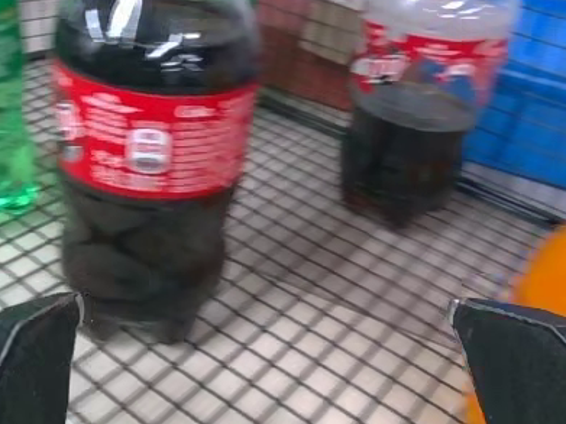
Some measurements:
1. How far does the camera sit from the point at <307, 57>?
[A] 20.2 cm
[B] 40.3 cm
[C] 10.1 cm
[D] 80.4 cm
[B] 40.3 cm
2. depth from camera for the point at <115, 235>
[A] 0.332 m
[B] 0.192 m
[B] 0.192 m
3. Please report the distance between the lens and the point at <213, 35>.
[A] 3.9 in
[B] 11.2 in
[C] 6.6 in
[C] 6.6 in
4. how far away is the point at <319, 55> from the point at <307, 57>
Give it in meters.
0.008 m
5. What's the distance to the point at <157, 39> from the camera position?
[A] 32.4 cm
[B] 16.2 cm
[B] 16.2 cm
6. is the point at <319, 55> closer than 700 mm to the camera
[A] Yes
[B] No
[A] Yes
